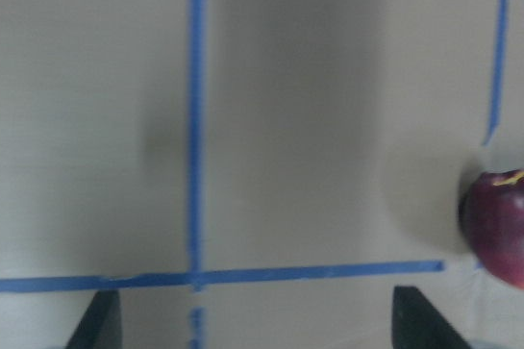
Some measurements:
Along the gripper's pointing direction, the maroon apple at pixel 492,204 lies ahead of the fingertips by 0.172 m.
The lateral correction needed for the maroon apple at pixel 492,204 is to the right.
